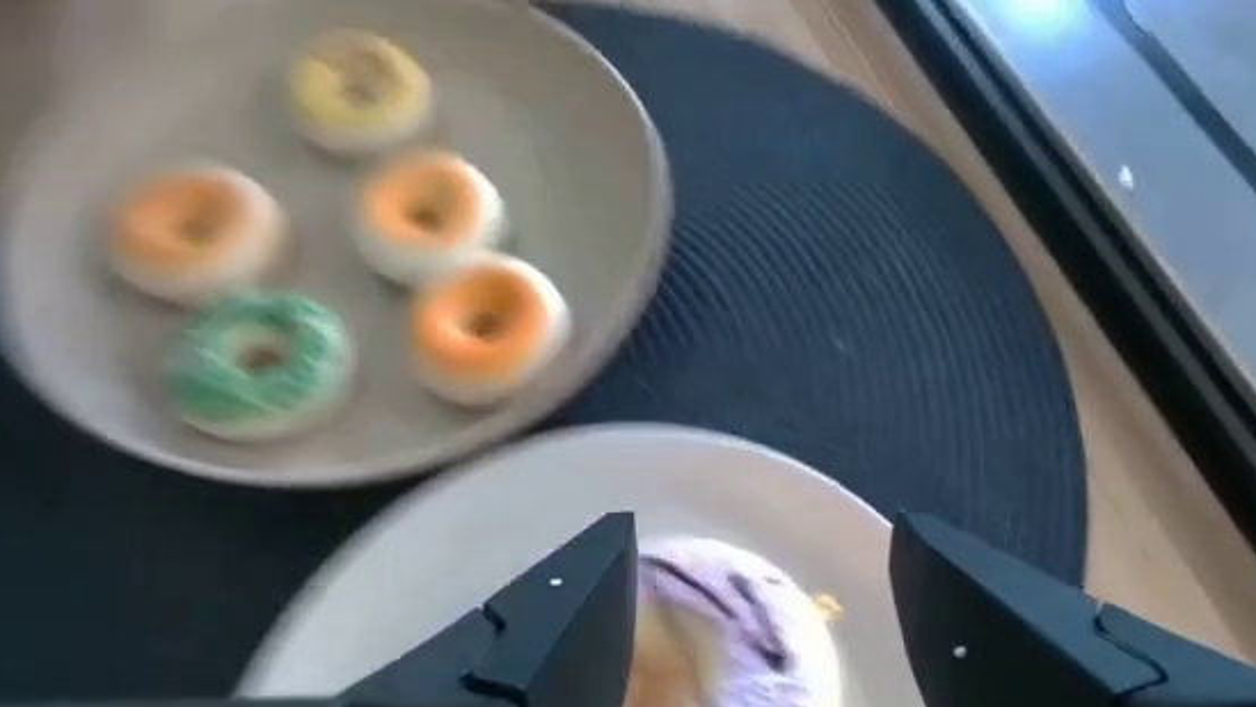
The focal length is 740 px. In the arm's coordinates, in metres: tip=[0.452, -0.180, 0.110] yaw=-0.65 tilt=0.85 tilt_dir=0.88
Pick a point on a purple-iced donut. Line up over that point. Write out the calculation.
Purple-iced donut: at (728, 664)
Spot straight below the gripper: (743, 626)
Gap right in the picture: about -0.004 m
Gap up in the picture: about -0.008 m
Picture right, in the arm's axes = (cos(yaw), sin(yaw)) = (cos(-0.65), sin(-0.65)) = (0.796, -0.605)
Picture up, in the arm's axes = (-sin(yaw), cos(yaw)) = (0.605, 0.796)
Move = gap right * picture right + gap up * picture up = -0.004 * (0.796, -0.605) + (-0.008) * (0.605, 0.796) = (-0.008, -0.004) m
Target = tip + move = (0.452, -0.180) + (-0.008, -0.004) = (0.444, -0.184) m
Distance to move = sqrt((-0.008)^2 + (-0.004)^2) = 0.009 m
Lined up already (within 0.02 m)? 0.009 < 0.02, so yes
